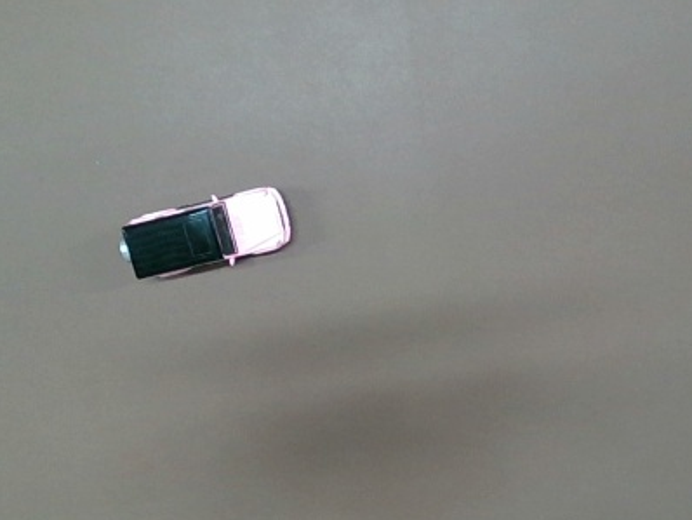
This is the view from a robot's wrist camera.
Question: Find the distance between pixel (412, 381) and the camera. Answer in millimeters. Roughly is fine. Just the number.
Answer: 586

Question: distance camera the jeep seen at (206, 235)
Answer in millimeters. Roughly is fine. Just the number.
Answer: 536

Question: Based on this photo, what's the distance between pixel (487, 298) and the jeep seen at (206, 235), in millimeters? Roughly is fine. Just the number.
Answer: 239

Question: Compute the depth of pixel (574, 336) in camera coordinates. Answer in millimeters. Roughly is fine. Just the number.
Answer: 573

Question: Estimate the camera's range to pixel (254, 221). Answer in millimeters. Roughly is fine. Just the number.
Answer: 547

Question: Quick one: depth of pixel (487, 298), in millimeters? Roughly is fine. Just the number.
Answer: 572

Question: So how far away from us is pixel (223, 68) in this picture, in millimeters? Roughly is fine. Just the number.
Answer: 555

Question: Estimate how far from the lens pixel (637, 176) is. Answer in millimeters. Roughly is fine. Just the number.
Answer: 550

